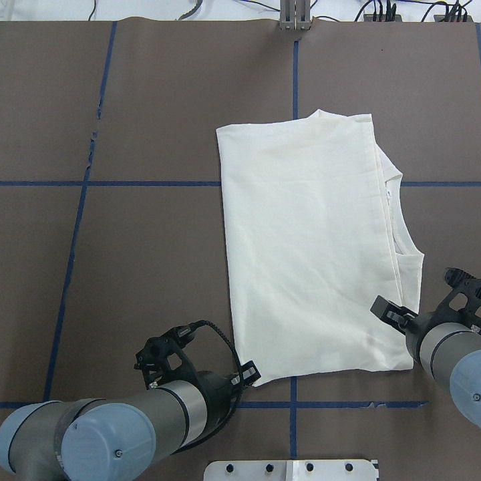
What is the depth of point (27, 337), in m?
0.790
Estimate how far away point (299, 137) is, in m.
0.910
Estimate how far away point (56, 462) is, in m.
0.473
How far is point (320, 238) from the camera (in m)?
0.853
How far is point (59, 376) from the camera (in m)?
0.764
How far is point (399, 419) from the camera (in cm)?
75.4
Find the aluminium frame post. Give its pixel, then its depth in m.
(294, 15), 0.991 m
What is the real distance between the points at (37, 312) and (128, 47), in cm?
58.1
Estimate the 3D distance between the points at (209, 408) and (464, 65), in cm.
85.4
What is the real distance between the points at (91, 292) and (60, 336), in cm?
8.7
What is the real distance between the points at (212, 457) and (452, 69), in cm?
88.1
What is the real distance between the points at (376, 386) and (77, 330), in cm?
51.2
